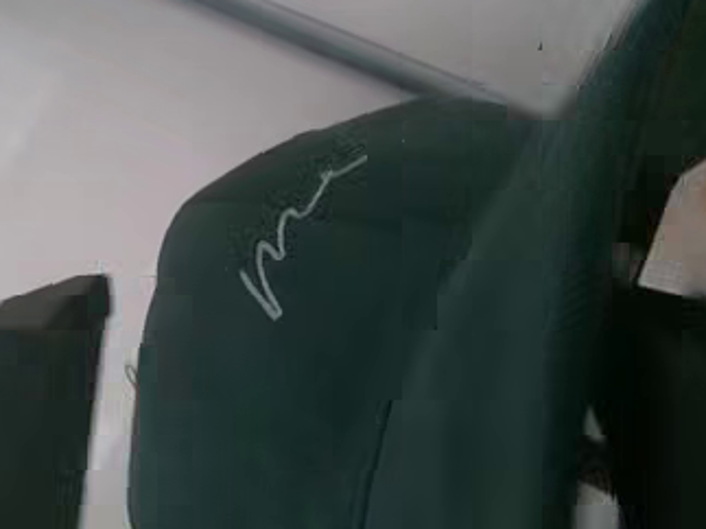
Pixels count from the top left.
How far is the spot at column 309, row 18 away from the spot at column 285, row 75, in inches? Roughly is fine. 3in
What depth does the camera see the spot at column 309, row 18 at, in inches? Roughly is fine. 35in
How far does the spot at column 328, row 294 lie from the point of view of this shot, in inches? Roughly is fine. 8in
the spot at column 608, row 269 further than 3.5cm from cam yes
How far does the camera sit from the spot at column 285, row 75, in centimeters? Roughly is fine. 85cm
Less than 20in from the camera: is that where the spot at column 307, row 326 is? yes
